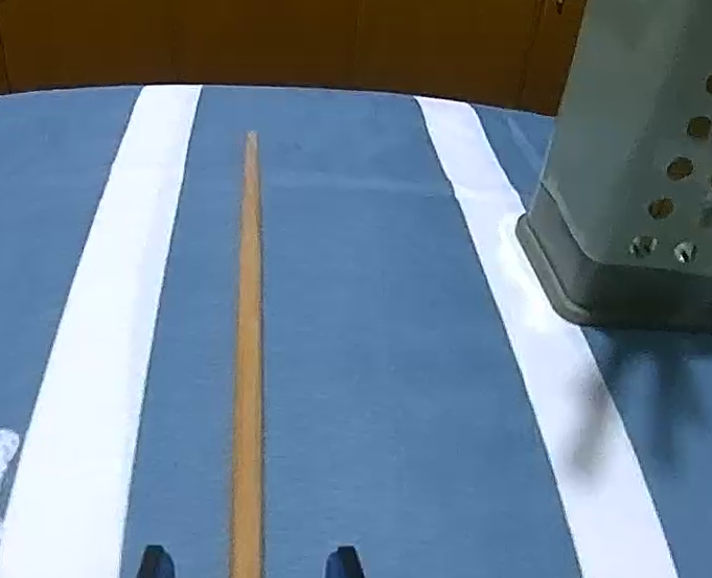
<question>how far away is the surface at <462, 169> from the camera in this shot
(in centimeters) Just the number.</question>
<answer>26.8</answer>
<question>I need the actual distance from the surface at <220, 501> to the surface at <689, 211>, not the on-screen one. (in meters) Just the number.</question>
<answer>0.159</answer>
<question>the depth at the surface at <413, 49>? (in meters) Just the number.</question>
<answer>1.333</answer>
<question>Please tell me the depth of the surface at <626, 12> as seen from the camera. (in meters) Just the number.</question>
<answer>0.158</answer>
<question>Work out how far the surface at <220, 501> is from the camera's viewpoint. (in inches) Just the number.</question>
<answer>5.3</answer>
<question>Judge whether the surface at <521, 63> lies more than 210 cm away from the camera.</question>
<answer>No.</answer>
